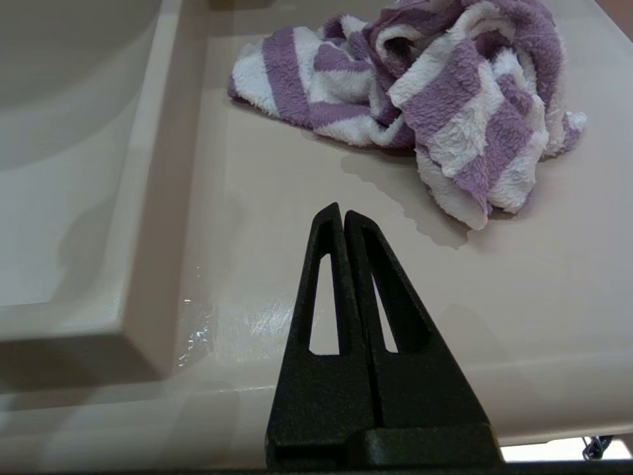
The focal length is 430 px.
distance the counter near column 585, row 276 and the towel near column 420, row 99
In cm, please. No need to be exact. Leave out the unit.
14
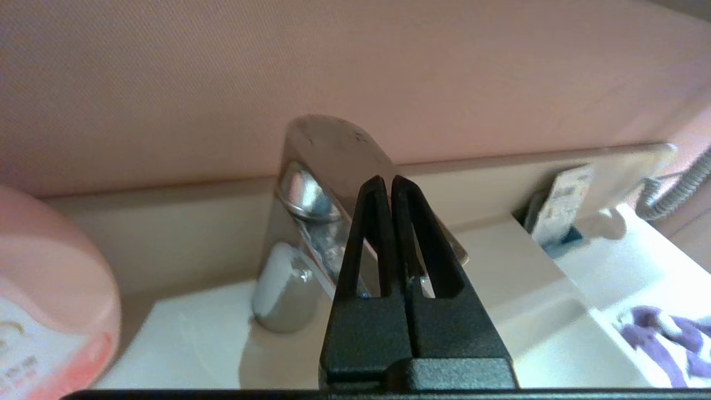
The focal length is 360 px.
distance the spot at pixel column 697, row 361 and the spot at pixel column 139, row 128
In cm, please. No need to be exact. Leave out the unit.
56
